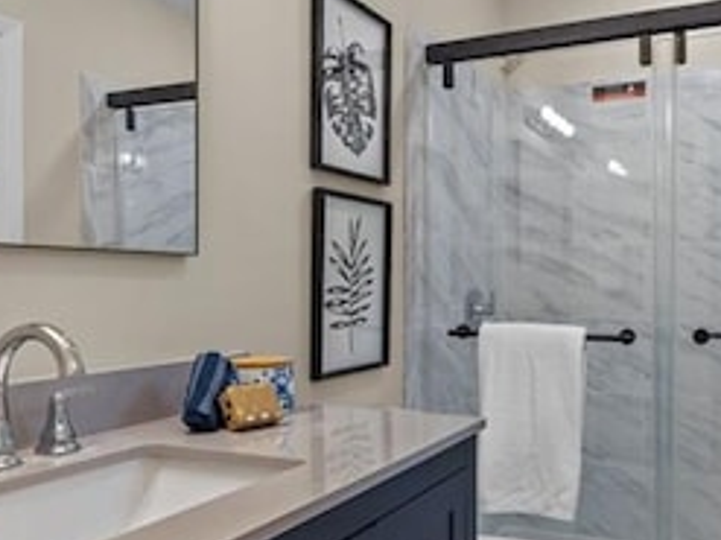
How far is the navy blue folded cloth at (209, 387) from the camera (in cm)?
135.6
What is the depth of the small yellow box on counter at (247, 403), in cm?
137.0
